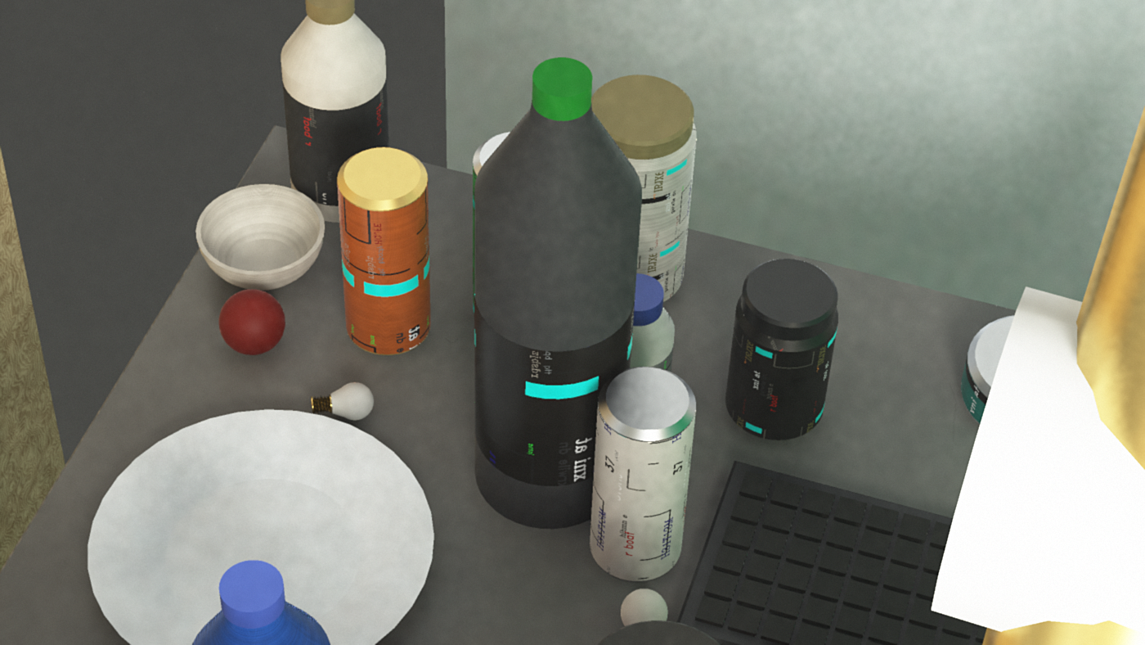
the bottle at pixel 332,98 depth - 145 cm
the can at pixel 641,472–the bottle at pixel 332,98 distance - 34 cm
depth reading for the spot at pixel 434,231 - 153 cm
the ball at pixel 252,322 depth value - 142 cm
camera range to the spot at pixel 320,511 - 136 cm
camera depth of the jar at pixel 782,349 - 135 cm
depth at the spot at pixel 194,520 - 136 cm
